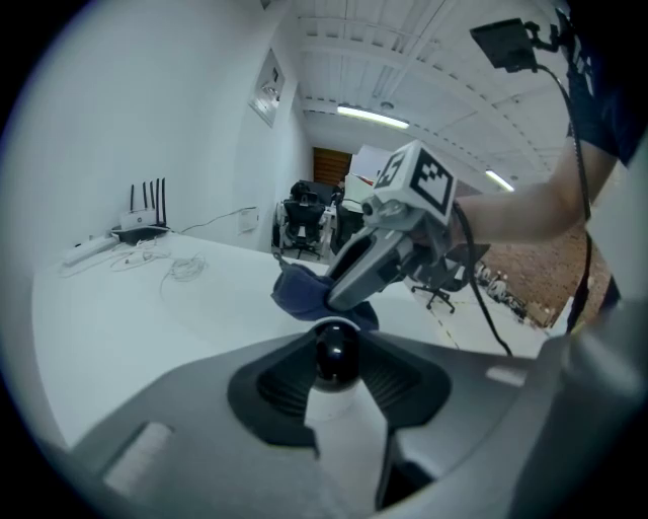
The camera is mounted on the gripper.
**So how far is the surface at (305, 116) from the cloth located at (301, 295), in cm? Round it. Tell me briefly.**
Best guess: 397 cm.

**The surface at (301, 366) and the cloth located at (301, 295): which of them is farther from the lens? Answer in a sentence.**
I think the cloth located at (301, 295).

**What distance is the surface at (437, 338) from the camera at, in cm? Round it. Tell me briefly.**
Somewhere near 26 cm.

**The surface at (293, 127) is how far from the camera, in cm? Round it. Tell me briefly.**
Somewhere near 213 cm.

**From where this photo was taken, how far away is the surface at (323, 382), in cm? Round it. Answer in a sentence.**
I'd estimate 10 cm.

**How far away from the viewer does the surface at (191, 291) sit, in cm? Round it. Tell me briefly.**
Looks like 25 cm.

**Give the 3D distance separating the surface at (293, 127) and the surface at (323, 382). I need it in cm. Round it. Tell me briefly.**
317 cm

